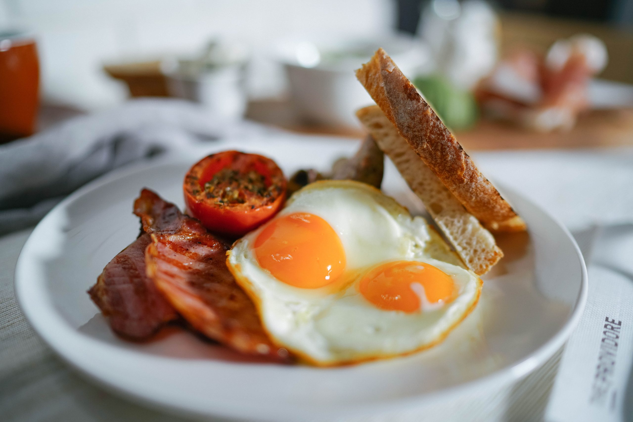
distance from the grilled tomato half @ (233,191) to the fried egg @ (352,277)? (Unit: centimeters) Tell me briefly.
The Euclidean distance from the grilled tomato half @ (233,191) to the fried egg @ (352,277) measures 8.6 cm.
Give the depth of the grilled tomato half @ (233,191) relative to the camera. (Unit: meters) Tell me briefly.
The grilled tomato half @ (233,191) has a depth from the camera of 0.300 m.
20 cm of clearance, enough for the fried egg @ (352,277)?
Yes
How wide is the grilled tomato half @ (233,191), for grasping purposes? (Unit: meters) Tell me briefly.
A gripper closing on the grilled tomato half @ (233,191) needs an opening of about 0.057 m.
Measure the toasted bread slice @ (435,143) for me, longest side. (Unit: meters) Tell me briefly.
The longest visible dimension of the toasted bread slice @ (435,143) is 0.113 m.
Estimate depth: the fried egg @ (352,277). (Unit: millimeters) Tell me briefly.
The fried egg @ (352,277) has a depth from the camera of 267 mm.
